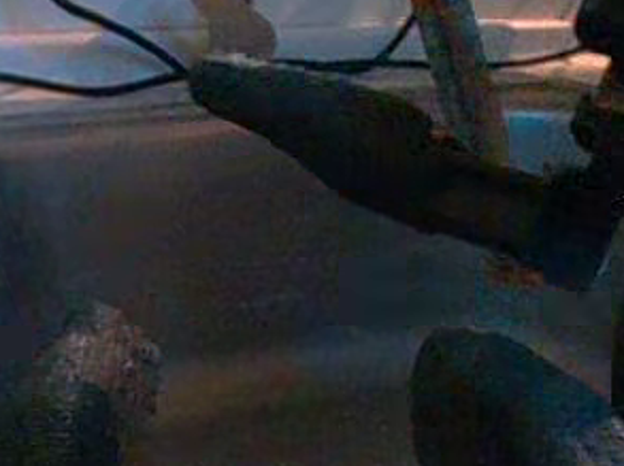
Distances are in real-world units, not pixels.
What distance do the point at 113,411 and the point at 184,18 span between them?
510 mm

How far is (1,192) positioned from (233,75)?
0.280 meters

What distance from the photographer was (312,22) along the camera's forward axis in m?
0.643

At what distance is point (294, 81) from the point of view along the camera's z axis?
0.186 m

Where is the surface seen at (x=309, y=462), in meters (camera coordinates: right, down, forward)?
(-0.002, 0.134, 0.495)

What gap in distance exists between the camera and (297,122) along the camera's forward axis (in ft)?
0.604

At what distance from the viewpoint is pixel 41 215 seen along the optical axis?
45.3cm

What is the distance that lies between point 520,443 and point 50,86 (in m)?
0.491

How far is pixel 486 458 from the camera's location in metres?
0.082

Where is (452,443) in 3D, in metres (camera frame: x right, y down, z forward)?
(0.015, 0.023, 0.092)

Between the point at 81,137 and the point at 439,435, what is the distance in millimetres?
400

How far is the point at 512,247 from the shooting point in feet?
0.564

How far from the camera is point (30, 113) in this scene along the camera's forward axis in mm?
477

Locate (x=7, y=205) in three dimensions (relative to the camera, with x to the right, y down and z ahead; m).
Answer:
(-0.158, -0.014, 0.436)

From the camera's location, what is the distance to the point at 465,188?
0.174m

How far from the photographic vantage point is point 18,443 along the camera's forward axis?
72 millimetres
